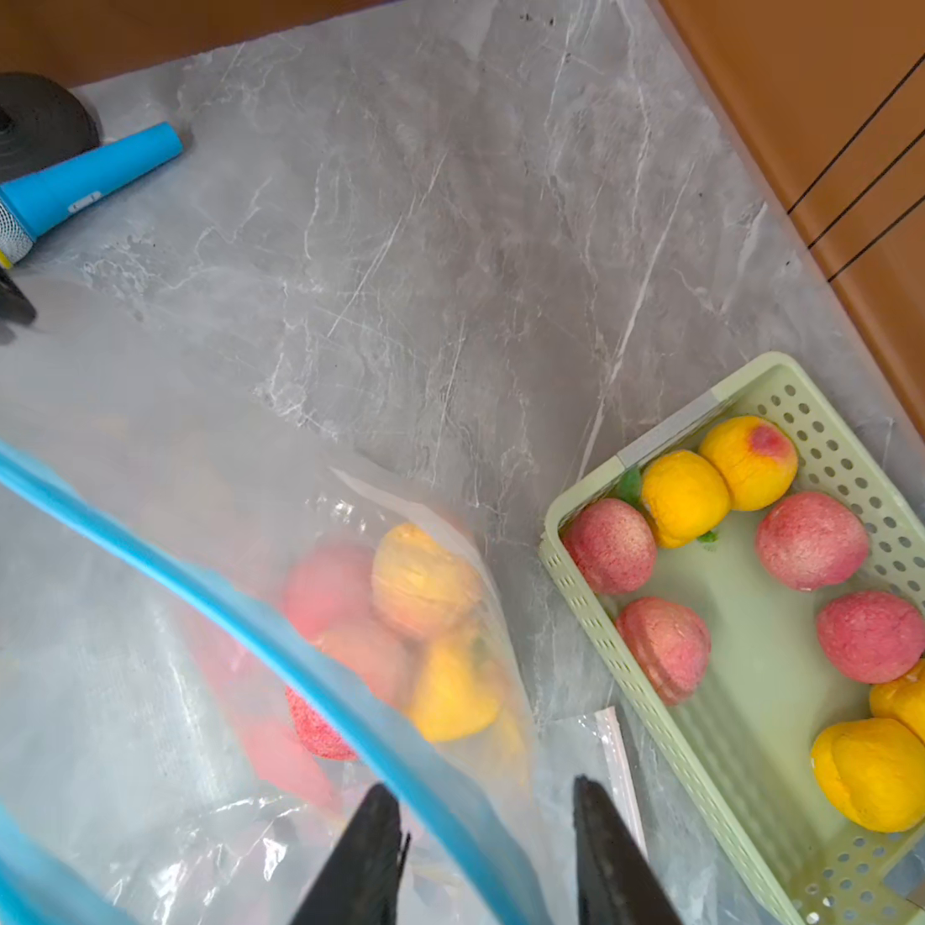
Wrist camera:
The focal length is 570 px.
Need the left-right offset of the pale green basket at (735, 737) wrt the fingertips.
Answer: 0.173 metres to the right.
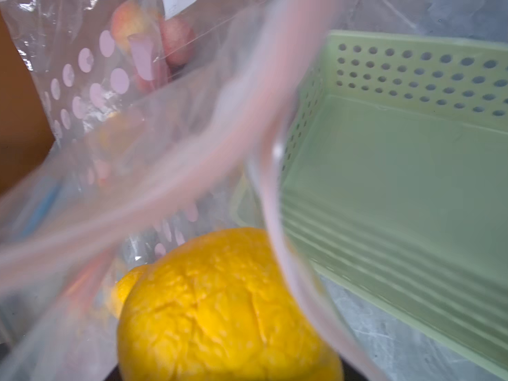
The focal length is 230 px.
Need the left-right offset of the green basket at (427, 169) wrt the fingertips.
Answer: 0.199 metres to the right.
